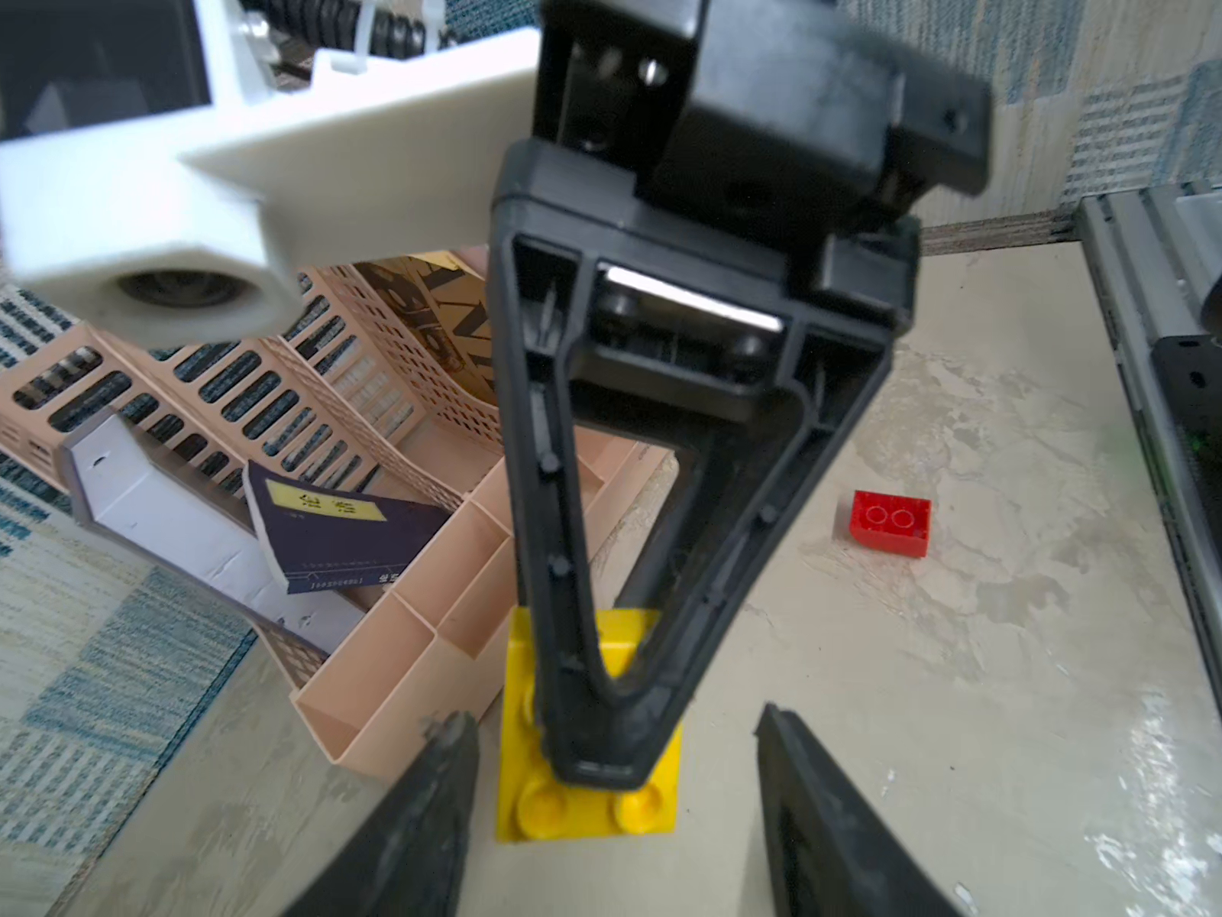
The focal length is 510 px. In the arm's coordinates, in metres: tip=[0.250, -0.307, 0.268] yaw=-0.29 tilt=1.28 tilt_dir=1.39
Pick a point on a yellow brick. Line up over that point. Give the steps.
Yellow brick: pixel (525, 823)
Spot straight below the gripper: (797, 902)
Error right in the picture ≈ -0.015 m
Error up in the picture ≈ -0.014 m (measured parallel to the ground, though from here the point appears above the landing spot)
Picture right, in the arm's axes = (cos(yaw), sin(yaw)) = (cos(-0.29), sin(-0.29)) = (0.958, -0.286)
Picture up, in the arm's axes = (-sin(yaw), cos(yaw)) = (0.286, 0.958)
Move = error right * picture right + error up * picture up = -0.015 * (0.958, -0.286) + (-0.014) * (0.286, 0.958) = (-0.018, -0.009) m
Target = tip + move = (0.250, -0.307) + (-0.018, -0.009) = (0.232, -0.316) m
Distance to move = sqrt((-0.018)^2 + (-0.009)^2) = 0.02012 m
Lined up already (within 0.02 m)? 0.02012 >= 0.02, so no
